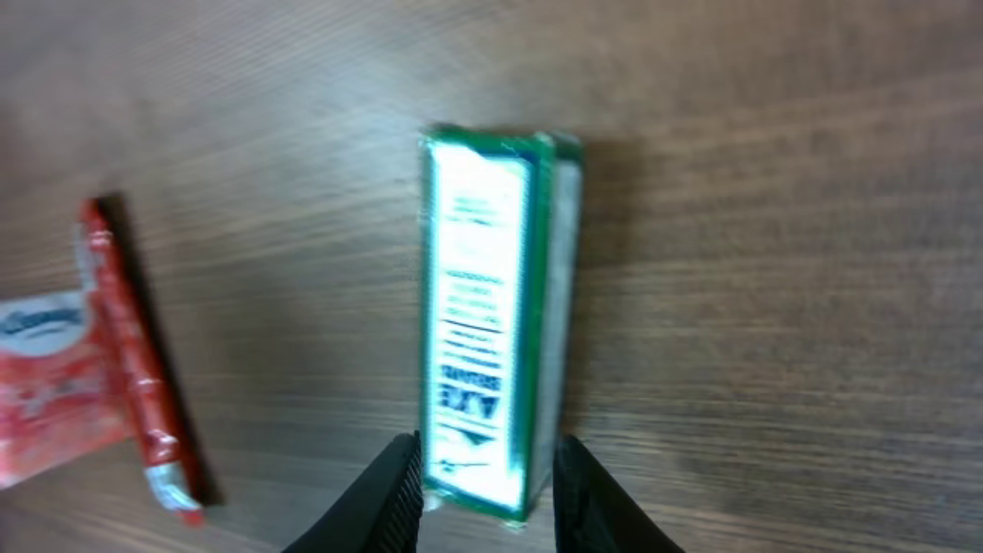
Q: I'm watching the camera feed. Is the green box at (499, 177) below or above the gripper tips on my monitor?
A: above
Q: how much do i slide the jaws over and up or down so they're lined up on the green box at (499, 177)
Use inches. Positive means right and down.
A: 0, -2
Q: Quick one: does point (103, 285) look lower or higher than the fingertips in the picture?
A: higher
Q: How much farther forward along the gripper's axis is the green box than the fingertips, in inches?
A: 1
